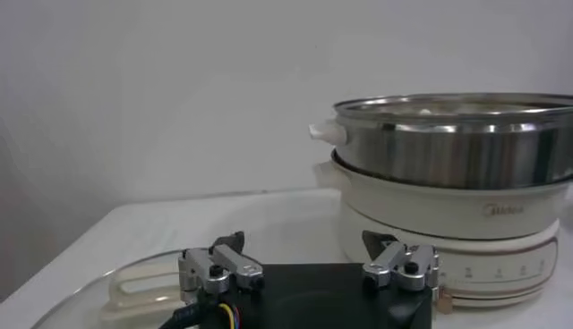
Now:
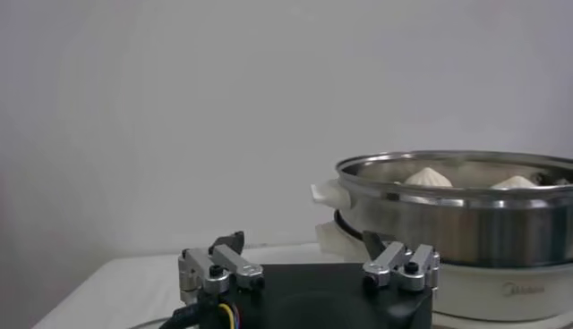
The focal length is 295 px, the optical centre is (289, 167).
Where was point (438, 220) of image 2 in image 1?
[430, 146]
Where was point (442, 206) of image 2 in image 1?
[435, 133]
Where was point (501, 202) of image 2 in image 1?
[492, 127]
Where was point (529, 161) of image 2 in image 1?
[524, 101]
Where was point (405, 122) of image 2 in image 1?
[404, 68]
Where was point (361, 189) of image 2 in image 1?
[357, 122]
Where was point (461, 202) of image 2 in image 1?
[454, 128]
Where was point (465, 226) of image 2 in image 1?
[455, 151]
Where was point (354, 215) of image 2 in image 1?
[350, 149]
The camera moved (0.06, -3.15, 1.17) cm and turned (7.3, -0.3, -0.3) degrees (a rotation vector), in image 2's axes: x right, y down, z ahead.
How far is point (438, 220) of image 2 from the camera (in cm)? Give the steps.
In image 1: (430, 146)
Lens distortion: small
Without the rotation = (430, 146) rotated by (-7.3, 0.3, 0.3) degrees = (432, 184)
Shift in y = 184 − 220 = -36 px
Pixels from centre = 184 − 167 = 17 px
Depth = (focal length × move down − pixels from centre × move ahead) ÷ shift = (295 × (-3.15) − 17 × 1.17) ÷ (-36) = (-929.25 − 19.89) ÷ (-36) = -949.14 ÷ (-36) = 26.4 cm
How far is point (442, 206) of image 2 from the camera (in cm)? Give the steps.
In image 1: (435, 133)
Lens distortion: small
Without the rotation = (435, 133) rotated by (-7.3, 0.3, 0.3) degrees = (436, 171)
Shift in y = 171 − 206 = -35 px
Pixels from centre = 171 − 167 = 4 px
Depth = (focal length × move down − pixels from centre × move ahead) ÷ shift = (295 × (-3.15) − 4 × 1.17) ÷ (-35) = (-929.25 − 4.68) ÷ (-35) = -933.93 ÷ (-35) = 26.7 cm
